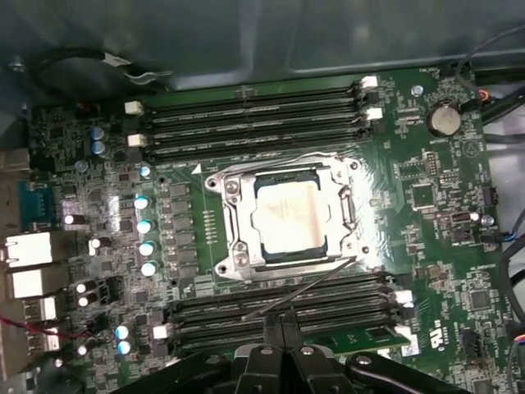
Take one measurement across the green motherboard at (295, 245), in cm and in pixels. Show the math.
Actual span ≈ 28.3 cm
Endpoints: (69, 267), (496, 226)
Apparent span = √((496 − 69)² + (267 − 226)²) = 429 px
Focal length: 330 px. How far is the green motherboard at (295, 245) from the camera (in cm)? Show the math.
Distance from the camera = focal length × actual span ÷ apparent span = 330 × 28.3 ÷ 429 = 21.8 cm
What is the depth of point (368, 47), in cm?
19.1
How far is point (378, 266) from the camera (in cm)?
21.4
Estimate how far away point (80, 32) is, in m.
0.146
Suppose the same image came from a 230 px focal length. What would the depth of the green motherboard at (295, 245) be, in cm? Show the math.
Distance from the camera = focal length × actual span ÷ apparent span = 230 × 28.3 ÷ 429 = 15.2 cm
